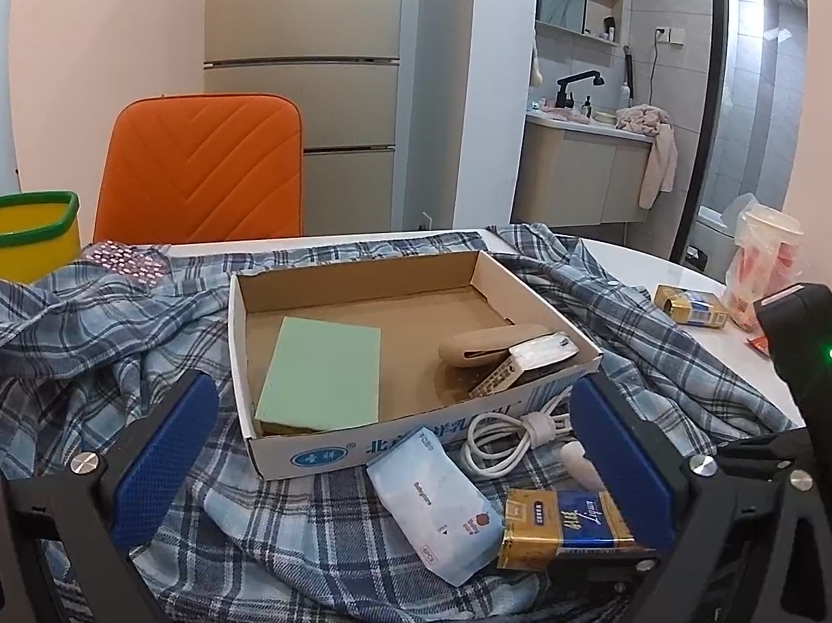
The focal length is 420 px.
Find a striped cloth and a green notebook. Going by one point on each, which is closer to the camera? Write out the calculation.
Striped cloth: at (288, 580), depth ≈ 14.2 cm
Green notebook: at (325, 368), depth ≈ 25.4 cm
Comparison: 14.2 < 25.4
Closer to the camera: striped cloth
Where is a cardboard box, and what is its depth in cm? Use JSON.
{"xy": [420, 300], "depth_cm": 39.5}
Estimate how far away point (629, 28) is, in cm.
173.8
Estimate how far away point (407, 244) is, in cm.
52.5
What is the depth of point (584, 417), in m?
0.10
